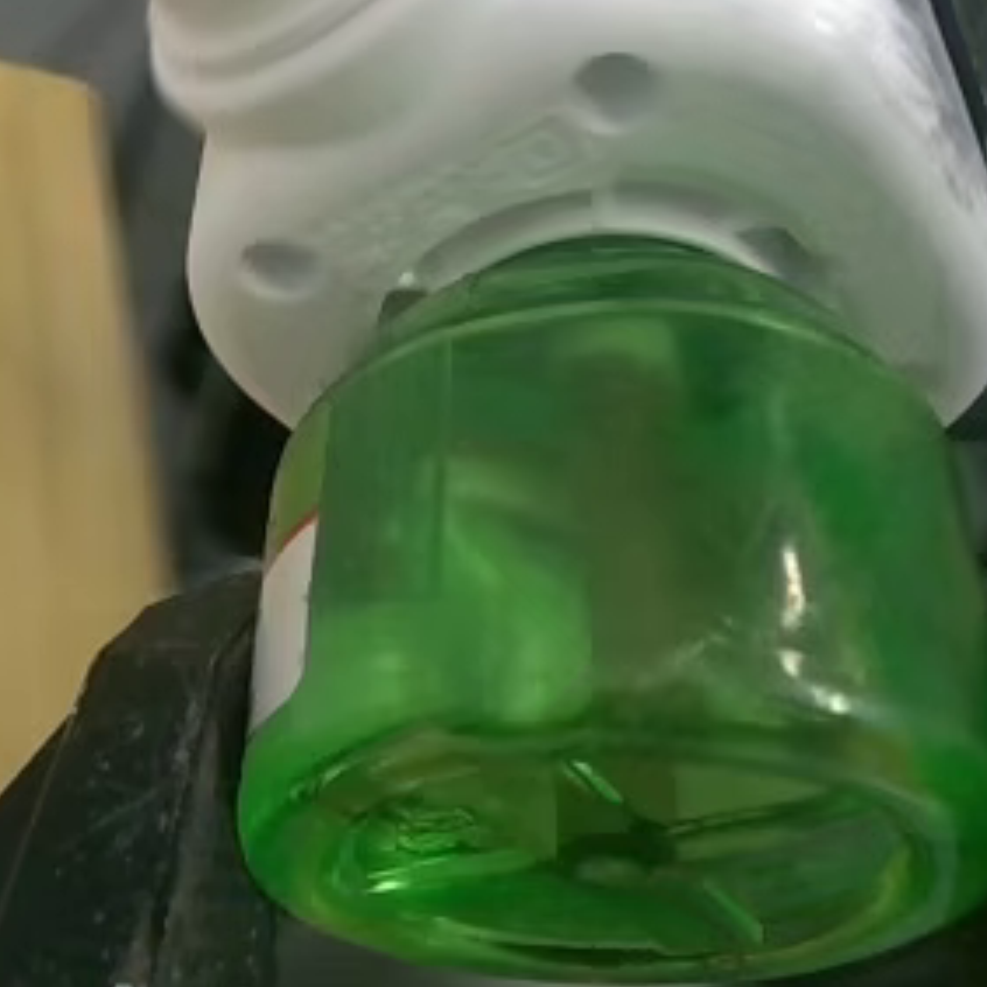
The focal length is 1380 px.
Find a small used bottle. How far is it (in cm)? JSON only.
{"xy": [631, 680], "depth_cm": 6.2}
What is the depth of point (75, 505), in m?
0.395
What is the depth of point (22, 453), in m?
0.401
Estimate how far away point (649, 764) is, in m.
0.064
